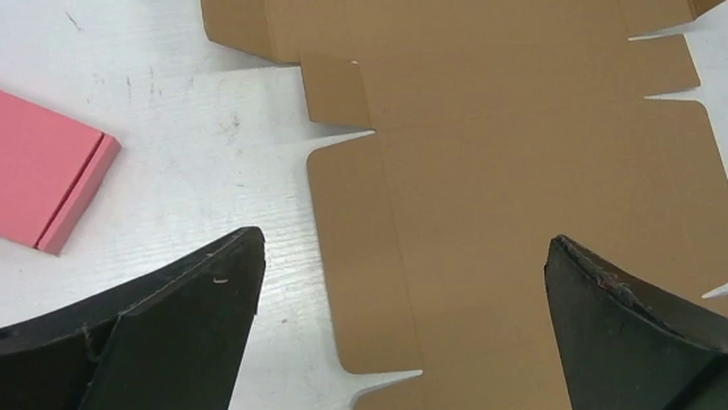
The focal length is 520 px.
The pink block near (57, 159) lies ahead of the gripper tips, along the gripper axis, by 13.0 cm.
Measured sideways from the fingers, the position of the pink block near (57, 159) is 22.3 cm to the left.
